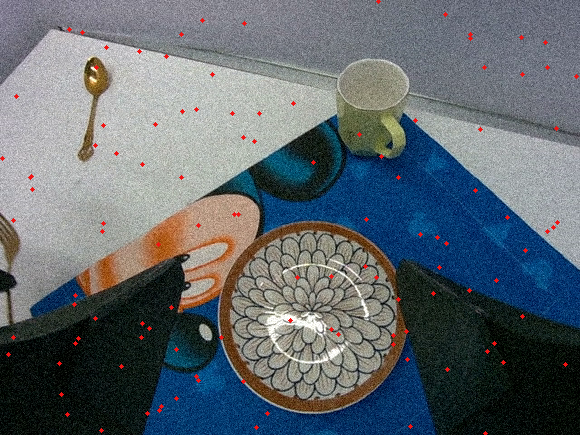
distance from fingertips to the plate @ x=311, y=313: 0.28 m
